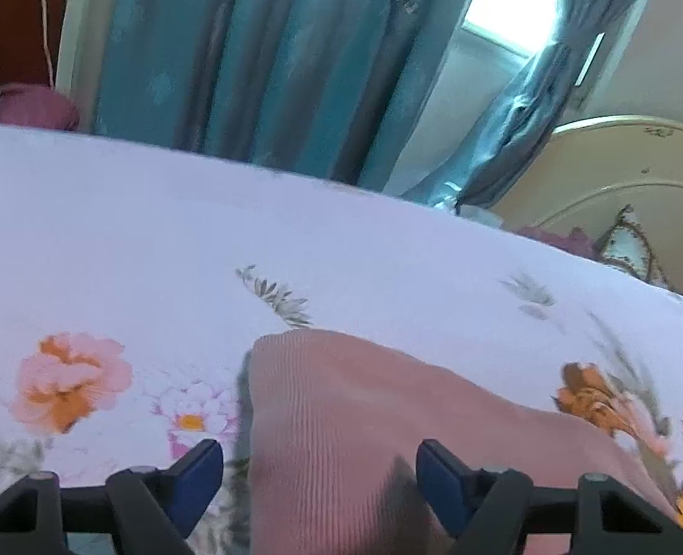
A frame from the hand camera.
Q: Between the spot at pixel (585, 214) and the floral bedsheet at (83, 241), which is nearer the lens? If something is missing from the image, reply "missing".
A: the floral bedsheet at (83, 241)
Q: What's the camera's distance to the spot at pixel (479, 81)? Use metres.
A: 1.187 m
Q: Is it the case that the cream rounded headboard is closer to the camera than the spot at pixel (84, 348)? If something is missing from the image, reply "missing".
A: no
